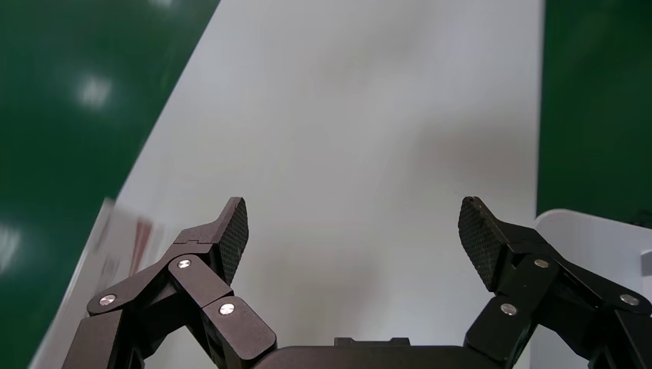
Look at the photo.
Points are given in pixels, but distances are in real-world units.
> How far does the spot at (590, 215) sit from the spot at (624, 236)? No need to be exact.
0.05 m
> Please tell me the depth of the spot at (377, 273) as seen from the camera. No need to be exact.
0.45 m
> Give me the depth of the spot at (590, 215). No need to be exact.
0.48 m
> Is the distance from the camera to the spot at (260, 119) greater than the distance to the spot at (548, 43)?
Nope
> What's the depth to the spot at (624, 236)? No need to be exact.
0.47 m
> How far back from the lens is the spot at (134, 83)? No need to be exact.
0.51 m
> What's the depth to the spot at (500, 189)? No need to be exact.
0.49 m
